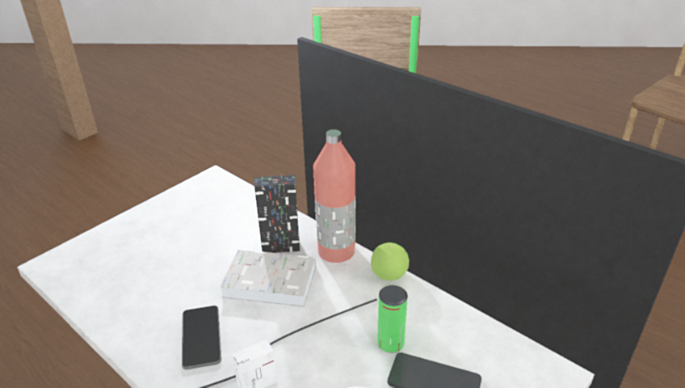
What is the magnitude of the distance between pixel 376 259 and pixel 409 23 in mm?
1309

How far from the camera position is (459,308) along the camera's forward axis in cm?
121.6

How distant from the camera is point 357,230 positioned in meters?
1.974

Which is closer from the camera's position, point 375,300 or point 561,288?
point 375,300

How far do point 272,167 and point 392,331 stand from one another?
191.8cm

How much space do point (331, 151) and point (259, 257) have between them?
0.987 feet

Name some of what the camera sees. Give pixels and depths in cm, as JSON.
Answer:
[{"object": "phone", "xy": [429, 374], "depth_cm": 107.2}, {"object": "bottle", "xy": [335, 200], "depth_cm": 123.7}, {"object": "box", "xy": [277, 213], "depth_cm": 130.2}]

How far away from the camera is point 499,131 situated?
1.417m

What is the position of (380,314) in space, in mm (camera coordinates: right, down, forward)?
(70, 220, 1076)

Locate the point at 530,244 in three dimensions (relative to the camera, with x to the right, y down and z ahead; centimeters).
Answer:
(48.1, 12.9, 150.6)

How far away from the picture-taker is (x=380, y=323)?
108.9cm

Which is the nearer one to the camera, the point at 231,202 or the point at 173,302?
the point at 173,302

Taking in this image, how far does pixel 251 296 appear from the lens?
1.235 m

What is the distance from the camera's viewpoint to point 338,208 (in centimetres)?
124.9

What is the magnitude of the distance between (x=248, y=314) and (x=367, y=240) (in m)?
0.803

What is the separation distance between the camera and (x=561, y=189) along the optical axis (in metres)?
1.372

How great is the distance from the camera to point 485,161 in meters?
1.484

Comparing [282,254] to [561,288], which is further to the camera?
[561,288]
